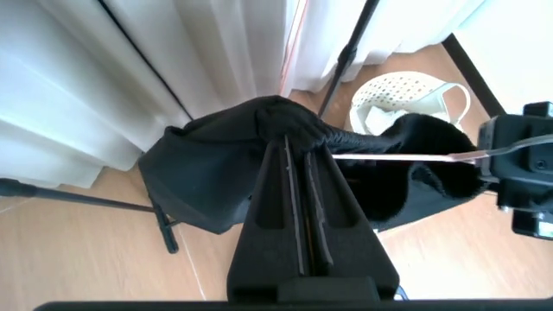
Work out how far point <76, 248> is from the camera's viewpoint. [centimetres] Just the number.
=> 119.6
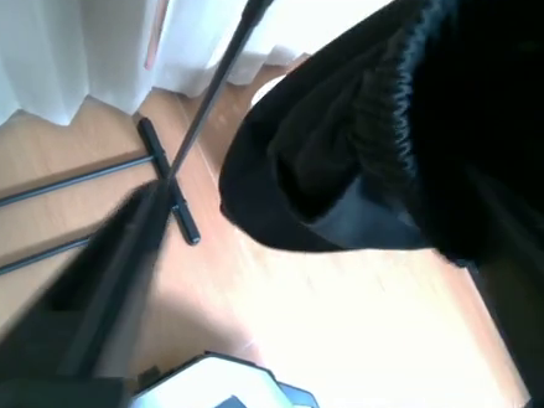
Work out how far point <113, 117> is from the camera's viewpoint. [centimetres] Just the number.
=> 117.2
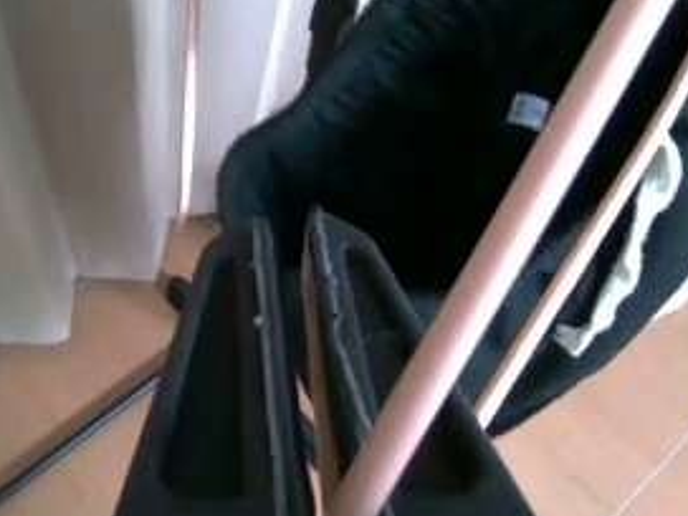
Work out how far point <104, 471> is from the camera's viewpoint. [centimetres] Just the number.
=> 116.9
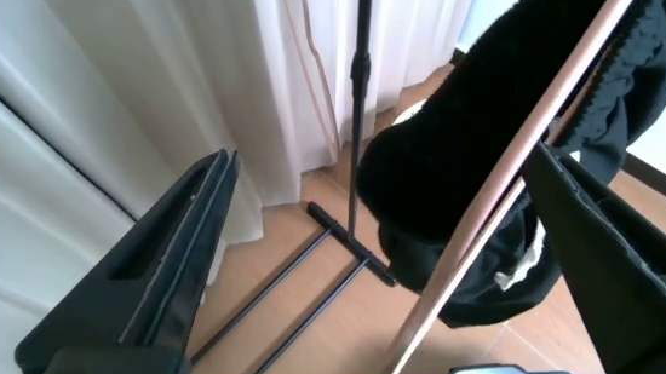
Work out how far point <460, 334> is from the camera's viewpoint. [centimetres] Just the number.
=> 118.0
